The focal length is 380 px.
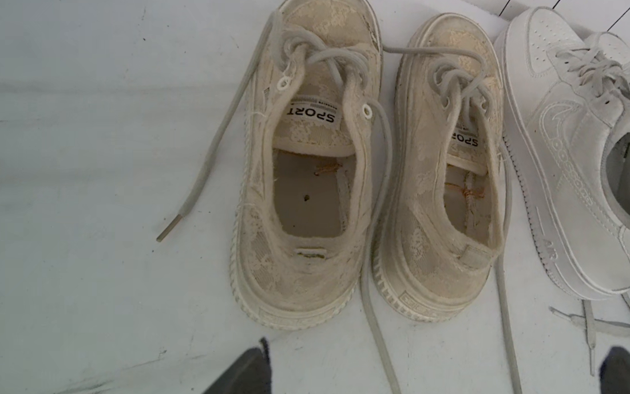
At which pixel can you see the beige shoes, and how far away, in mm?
(304, 158), 274 mm

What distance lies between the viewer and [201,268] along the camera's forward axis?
0.27 meters

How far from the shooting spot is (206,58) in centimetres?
31.7

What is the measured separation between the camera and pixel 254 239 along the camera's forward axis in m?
0.22

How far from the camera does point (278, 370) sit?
0.26 meters

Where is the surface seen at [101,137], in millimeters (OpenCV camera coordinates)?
(-129, -38, 288)

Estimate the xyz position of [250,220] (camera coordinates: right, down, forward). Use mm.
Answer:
(-30, 10, 224)

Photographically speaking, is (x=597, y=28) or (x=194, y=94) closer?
(x=194, y=94)

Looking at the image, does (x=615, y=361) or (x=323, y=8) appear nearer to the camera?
(x=615, y=361)

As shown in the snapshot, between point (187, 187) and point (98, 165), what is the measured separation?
0.166 feet

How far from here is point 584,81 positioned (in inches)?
10.12

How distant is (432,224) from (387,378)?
0.337ft

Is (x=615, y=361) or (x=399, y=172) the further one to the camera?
(x=399, y=172)

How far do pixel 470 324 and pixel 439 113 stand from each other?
0.15 metres

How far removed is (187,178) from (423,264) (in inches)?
6.42

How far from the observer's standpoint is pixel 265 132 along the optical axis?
0.707 feet

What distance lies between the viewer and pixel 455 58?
0.28 meters

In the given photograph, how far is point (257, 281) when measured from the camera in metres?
0.23
